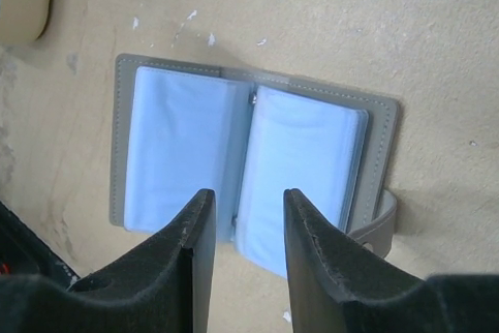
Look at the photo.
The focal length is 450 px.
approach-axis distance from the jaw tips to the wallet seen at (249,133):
76 mm.
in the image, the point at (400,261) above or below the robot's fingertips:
Below.
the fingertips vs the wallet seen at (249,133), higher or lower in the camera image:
Lower.
